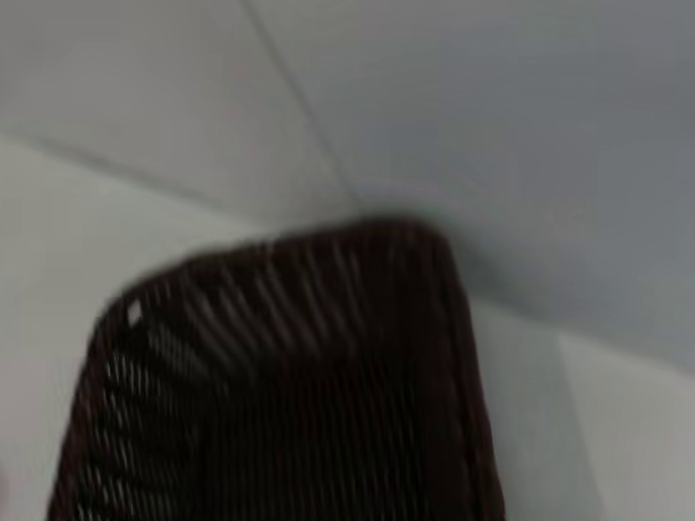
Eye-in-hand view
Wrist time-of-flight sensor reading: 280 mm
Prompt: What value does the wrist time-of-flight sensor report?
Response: 280 mm

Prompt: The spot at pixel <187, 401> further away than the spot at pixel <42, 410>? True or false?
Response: false

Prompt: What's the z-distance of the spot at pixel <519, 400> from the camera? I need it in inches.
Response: 17.0

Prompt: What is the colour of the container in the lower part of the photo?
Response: The container is dark brown, nearly black.

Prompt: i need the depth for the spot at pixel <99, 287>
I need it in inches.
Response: 24.9

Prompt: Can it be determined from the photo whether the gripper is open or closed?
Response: No, the gripper is not clearly visible

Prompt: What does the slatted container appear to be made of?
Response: Woven material, possibly wicker or plastic

